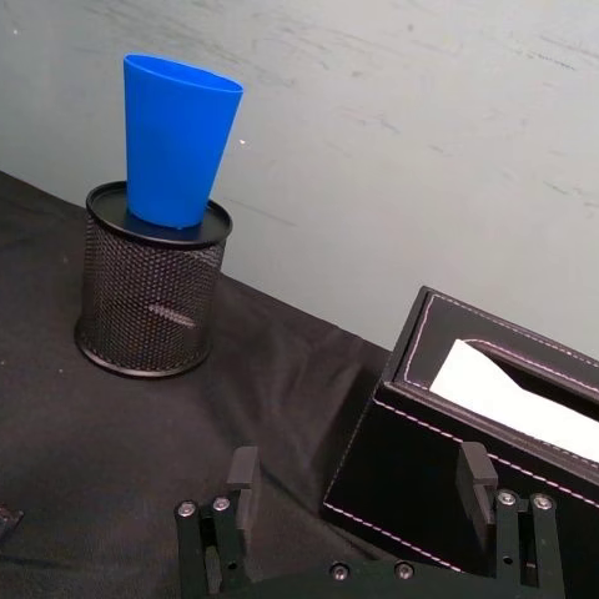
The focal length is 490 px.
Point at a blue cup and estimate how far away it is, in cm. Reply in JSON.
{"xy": [180, 105], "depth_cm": 24.0}
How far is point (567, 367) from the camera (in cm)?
28.3
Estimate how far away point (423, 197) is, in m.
0.66
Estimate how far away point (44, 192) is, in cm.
47.3
